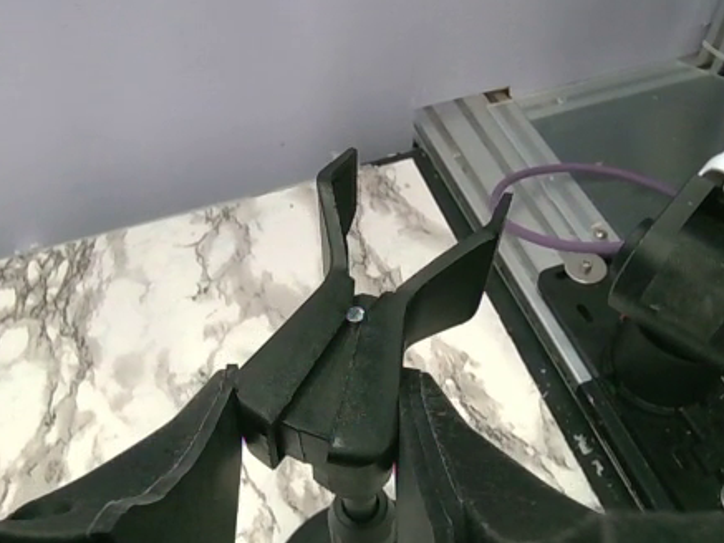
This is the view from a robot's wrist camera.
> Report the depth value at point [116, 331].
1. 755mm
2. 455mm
2. 455mm
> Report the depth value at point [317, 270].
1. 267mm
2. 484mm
2. 484mm
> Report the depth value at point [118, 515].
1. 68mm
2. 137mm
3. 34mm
1. 68mm
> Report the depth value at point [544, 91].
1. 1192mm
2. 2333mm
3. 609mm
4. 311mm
3. 609mm
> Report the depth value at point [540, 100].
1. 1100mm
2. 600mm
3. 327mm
2. 600mm
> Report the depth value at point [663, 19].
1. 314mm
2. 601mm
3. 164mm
2. 601mm
